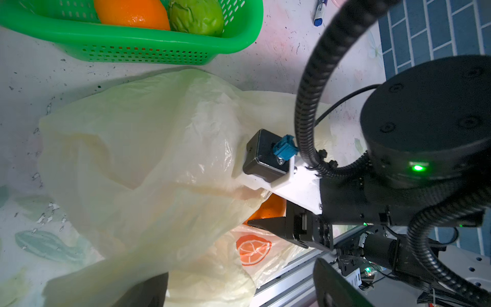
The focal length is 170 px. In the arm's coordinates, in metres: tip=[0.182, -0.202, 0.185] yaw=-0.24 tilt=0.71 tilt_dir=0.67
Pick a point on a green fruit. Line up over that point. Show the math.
Green fruit: at (195, 16)
Going straight down, the gripper lands at: (179, 213)
Error right in the picture ≈ 0.001 m
Error up in the picture ≈ 0.231 m
Picture right, in the arm's axes = (cos(yaw), sin(yaw)) = (cos(-0.24), sin(-0.24)) = (0.971, -0.238)
Picture up, in the arm's axes = (-sin(yaw), cos(yaw)) = (0.238, 0.971)
Move = error right × picture right + error up × picture up = 0.001 × (0.971, -0.238) + 0.231 × (0.238, 0.971) = (0.056, 0.224) m
Goal = tip + move = (0.182, -0.202) + (0.056, 0.224) = (0.238, 0.022) m
Length of the move = √(0.056² + 0.224²) = 0.231 m
Already lined up (within 0.02 m)? 0.231 ≥ 0.02, so no
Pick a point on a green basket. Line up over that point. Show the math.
Green basket: at (98, 37)
Going straight down, the gripper lands at: (179, 213)
Error right in the picture ≈ -0.082 m
Error up in the picture ≈ 0.152 m
Picture right, in the arm's axes = (cos(yaw), sin(yaw)) = (cos(-0.24), sin(-0.24)) = (0.971, -0.238)
Picture up, in the arm's axes = (-sin(yaw), cos(yaw)) = (0.238, 0.971)
Move = error right × picture right + error up × picture up = -0.082 × (0.971, -0.238) + 0.152 × (0.238, 0.971) = (-0.043, 0.167) m
Goal = tip + move = (0.182, -0.202) + (-0.043, 0.167) = (0.139, -0.035) m
Length of the move = √((-0.043)² + 0.167²) = 0.172 m
Already lined up (within 0.02 m)? 0.172 ≥ 0.02, so no
